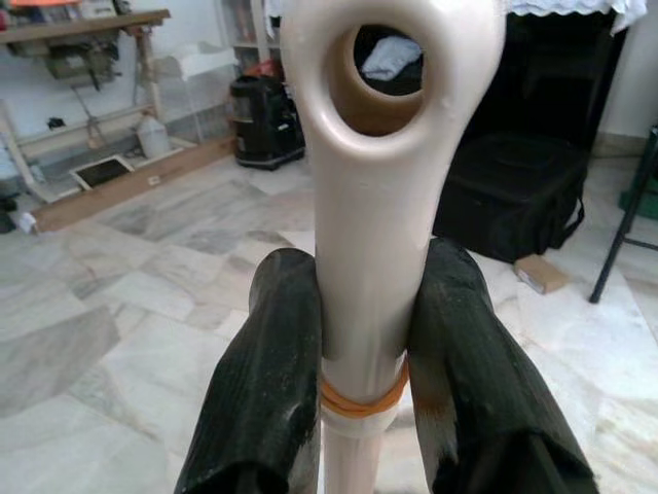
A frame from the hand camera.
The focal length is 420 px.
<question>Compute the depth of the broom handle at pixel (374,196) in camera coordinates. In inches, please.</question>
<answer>About 2.5 inches.</answer>
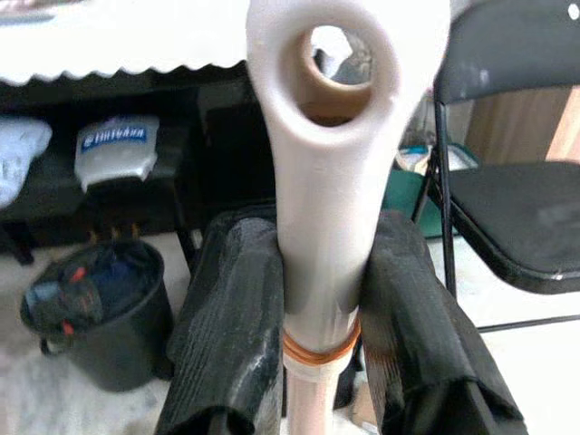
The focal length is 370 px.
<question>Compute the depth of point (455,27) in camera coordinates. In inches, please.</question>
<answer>About 27.2 inches.</answer>
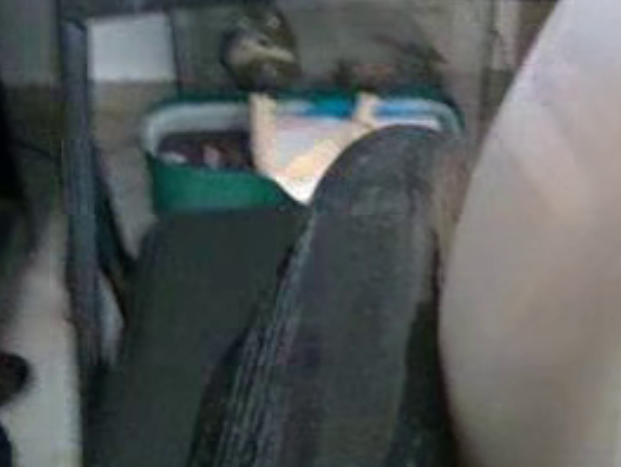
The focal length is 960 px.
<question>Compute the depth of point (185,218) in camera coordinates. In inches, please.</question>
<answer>About 28.4 inches.</answer>
